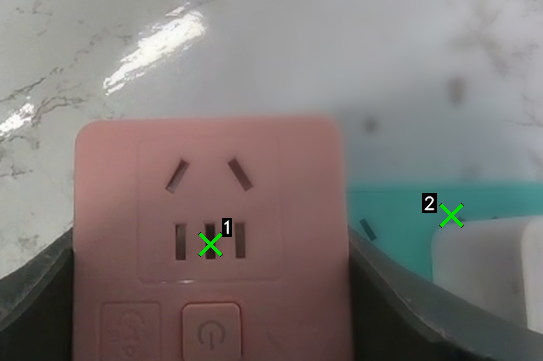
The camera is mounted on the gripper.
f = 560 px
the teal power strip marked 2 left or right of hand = Right.
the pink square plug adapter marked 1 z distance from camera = 117 mm.
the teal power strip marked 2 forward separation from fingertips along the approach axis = 20 mm.
